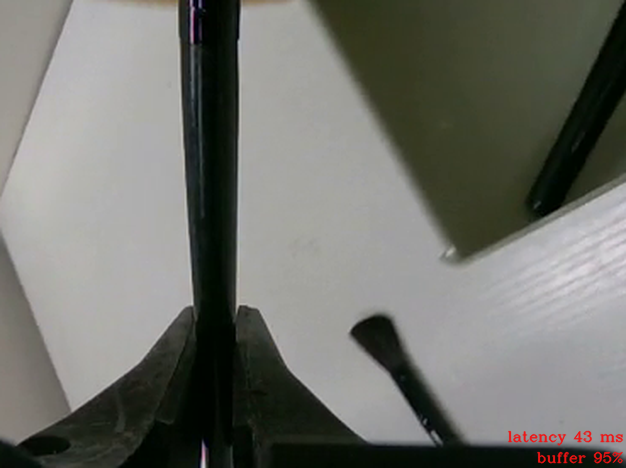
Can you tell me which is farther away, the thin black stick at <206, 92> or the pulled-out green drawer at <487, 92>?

The pulled-out green drawer

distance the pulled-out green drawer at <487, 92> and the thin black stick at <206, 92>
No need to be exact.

Approx. 0.17 m

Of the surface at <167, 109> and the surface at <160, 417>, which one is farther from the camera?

The surface at <167, 109>

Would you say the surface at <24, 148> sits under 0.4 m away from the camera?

Nope

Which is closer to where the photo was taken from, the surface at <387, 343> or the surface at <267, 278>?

The surface at <387, 343>

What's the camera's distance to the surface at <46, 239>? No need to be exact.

Approx. 0.75 m

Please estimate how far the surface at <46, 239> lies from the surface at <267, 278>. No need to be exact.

Approx. 0.40 m

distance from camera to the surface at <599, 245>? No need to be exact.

Approx. 0.29 m

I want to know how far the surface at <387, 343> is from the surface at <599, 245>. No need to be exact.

Approx. 0.13 m

